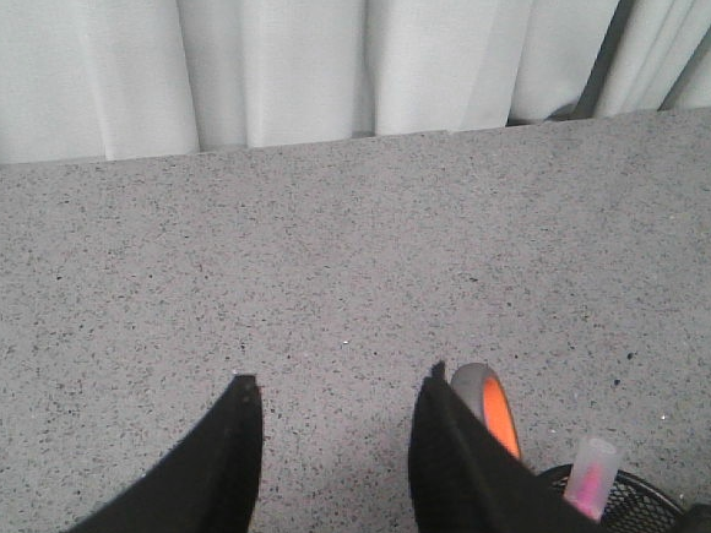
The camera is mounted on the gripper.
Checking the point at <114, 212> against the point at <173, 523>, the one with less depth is the point at <173, 523>.
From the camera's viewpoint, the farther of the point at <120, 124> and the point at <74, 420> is the point at <120, 124>.
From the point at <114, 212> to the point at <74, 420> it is 6.1 in.
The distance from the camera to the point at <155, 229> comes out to 16.5 in.
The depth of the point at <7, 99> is 16.8 in.
